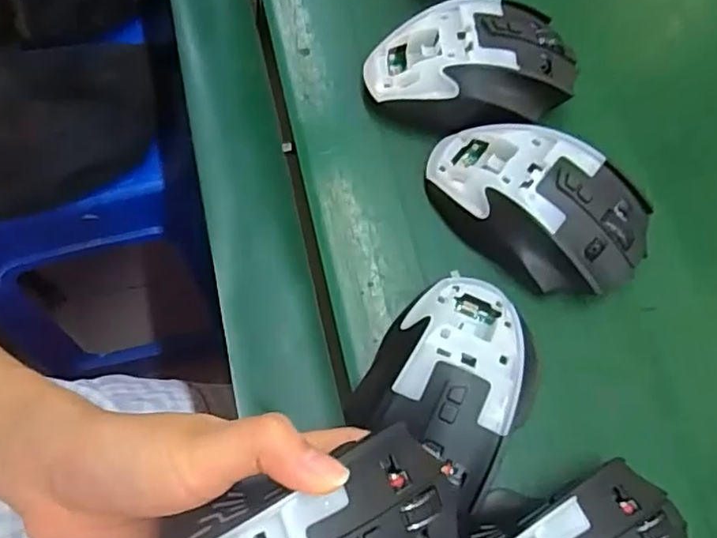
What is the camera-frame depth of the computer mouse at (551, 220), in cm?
32.1
